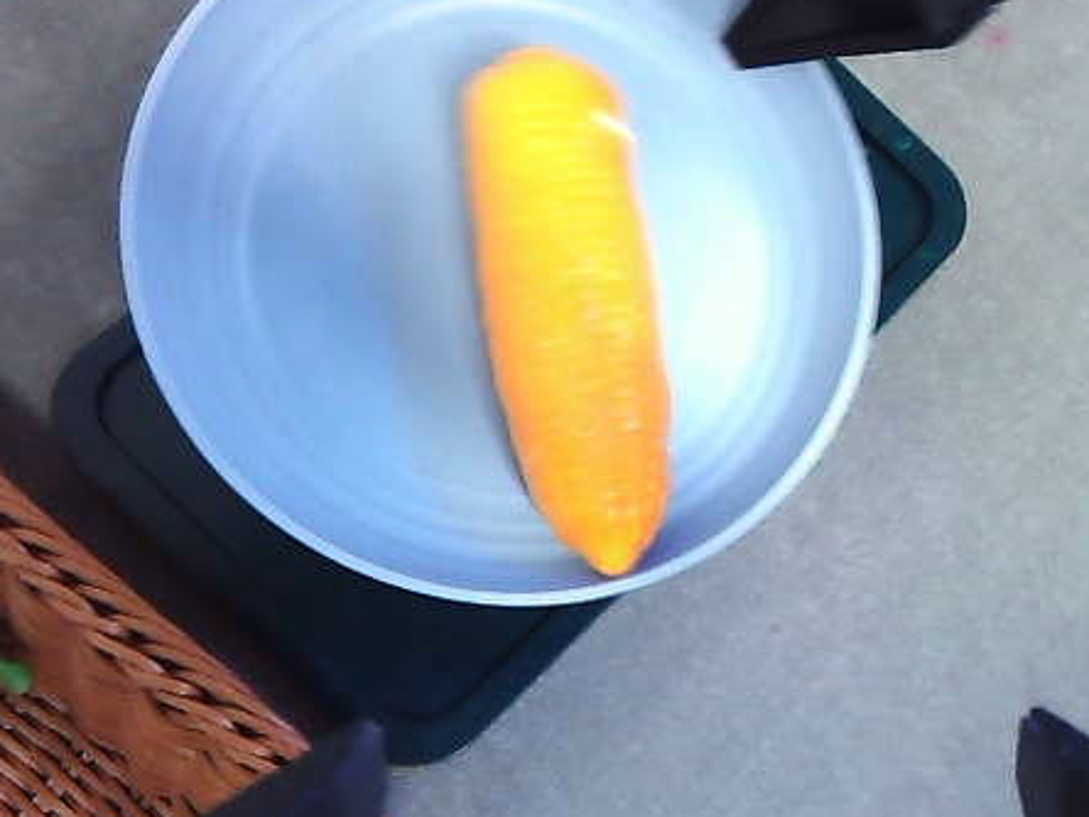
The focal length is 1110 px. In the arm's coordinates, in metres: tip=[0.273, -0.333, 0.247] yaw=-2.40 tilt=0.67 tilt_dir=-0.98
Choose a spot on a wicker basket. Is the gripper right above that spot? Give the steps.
Wicker basket: pixel (25, 798)
Where the gripper would land: (626, 801)
Gap right in the image ≈ -0.161 m
Gap up in the image ≈ 0.001 m
Image right, in the arm's axes = (cos(yaw), sin(yaw)) = (cos(-2.40), sin(-2.40)) = (-0.737, -0.675)
Image up, in the arm's axes = (-sin(yaw), cos(yaw)) = (0.675, -0.737)
Move = gap right × image right + gap up × image up = -0.161 × (-0.737, -0.675) + 0.001 × (0.675, -0.737) = (0.119, 0.108) m
New position = tip + move = (0.273, -0.333) + (0.119, 0.108) = (0.392, -0.225) m
Distance to move = √(0.119² + 0.108²) = 0.161 m
Lined up (within 0.02 m)? 0.161 ≥ 0.02, so no
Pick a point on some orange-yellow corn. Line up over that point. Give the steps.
Orange-yellow corn: pixel (567, 300)
Where the gripper would land: (626, 801)
Gap right in the image ≈ -0.021 m
Gap up in the image ≈ 0.125 m
Image right, in the arm's axes = (cos(yaw), sin(yaw)) = (cos(-2.40), sin(-2.40)) = (-0.737, -0.675)
Image up, in the arm's axes = (-sin(yaw), cos(yaw)) = (0.675, -0.737)
Move = gap right × image right + gap up × image up = -0.021 × (-0.737, -0.675) + 0.125 × (0.675, -0.737) = (0.100, -0.078) m
New position = tip + move = (0.273, -0.333) + (0.100, -0.078) = (0.373, -0.411) m
Distance to move = √(0.100² + (-0.078)²) = 0.127 m
Lined up to begin with (within 0.02 m)? 0.127 ≥ 0.02, so no
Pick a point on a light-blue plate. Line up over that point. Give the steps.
Light-blue plate: pixel (273, 231)
Where the gripper would land: (626, 801)
Gap right in the image ≈ -0.107 m
Gap up in the image ≈ 0.159 m
Image right, in the arm's axes = (cos(yaw), sin(yaw)) = (cos(-2.40), sin(-2.40)) = (-0.737, -0.675)
Image up, in the arm's axes = (-sin(yaw), cos(yaw)) = (0.675, -0.737)
Move = gap right × image right + gap up × image up = -0.107 × (-0.737, -0.675) + 0.159 × (0.675, -0.737) = (0.186, -0.045) m
New position = tip + move = (0.273, -0.333) + (0.186, -0.045) = (0.459, -0.378) m
Distance to move = √(0.186² + (-0.045)²) = 0.191 m
Lined up to begin with (within 0.02 m)? 0.191 ≥ 0.02, so no
